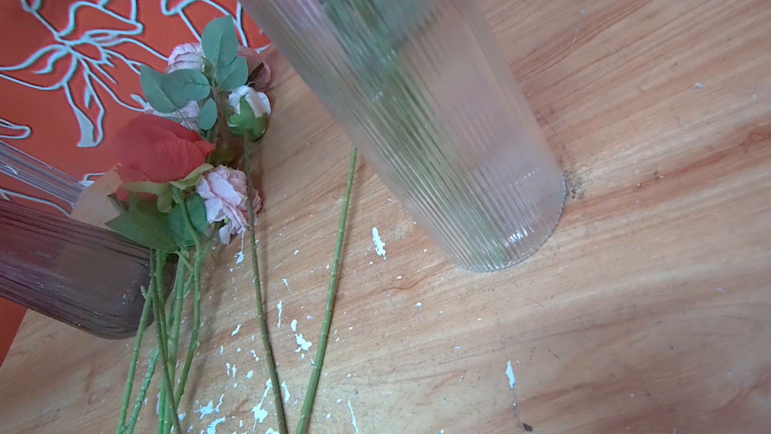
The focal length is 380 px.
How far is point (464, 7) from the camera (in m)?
0.14
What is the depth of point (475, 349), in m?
0.21
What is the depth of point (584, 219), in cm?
21.2
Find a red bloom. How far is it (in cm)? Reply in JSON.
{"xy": [162, 151], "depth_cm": 34.3}
